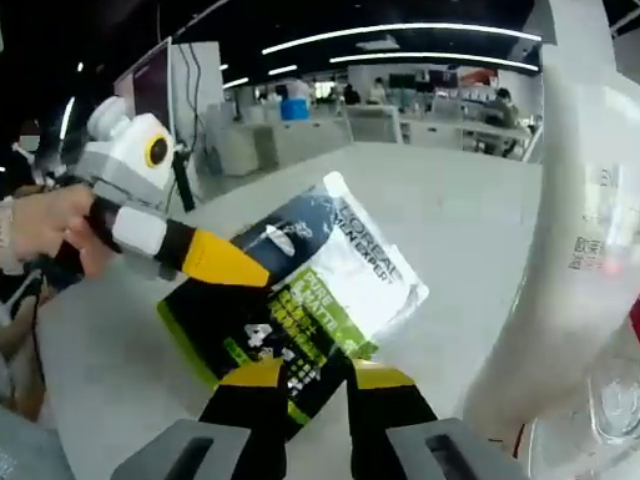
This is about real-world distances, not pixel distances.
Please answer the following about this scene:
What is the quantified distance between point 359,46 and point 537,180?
515.6cm

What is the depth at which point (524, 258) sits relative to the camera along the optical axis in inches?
10.28

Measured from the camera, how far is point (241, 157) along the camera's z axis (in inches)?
132.41

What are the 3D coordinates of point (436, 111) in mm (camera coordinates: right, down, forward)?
(1683, -1876, 3262)

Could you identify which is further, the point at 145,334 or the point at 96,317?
the point at 96,317

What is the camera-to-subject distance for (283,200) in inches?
19.57

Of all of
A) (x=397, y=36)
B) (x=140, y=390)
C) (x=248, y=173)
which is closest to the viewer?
(x=140, y=390)

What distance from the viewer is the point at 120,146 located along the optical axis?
0.136 m

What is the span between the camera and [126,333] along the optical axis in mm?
217

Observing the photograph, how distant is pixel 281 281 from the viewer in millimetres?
152

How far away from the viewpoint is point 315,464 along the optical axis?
0.380ft

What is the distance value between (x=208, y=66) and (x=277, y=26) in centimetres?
140.5

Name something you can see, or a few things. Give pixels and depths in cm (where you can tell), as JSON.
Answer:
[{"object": "tall white bottle", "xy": [586, 218]}, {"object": "flat sachet pack", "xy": [311, 288], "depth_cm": 15.5}, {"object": "clear jar", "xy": [618, 409]}, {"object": "white table", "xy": [460, 213], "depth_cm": 38.1}]

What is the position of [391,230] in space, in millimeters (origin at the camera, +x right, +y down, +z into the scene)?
(98, -14, 355)

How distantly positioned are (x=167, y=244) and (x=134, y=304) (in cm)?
21.2

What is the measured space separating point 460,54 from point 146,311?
5.776 meters

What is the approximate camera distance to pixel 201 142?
365.5 cm

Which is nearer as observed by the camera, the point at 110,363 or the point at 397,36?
the point at 110,363
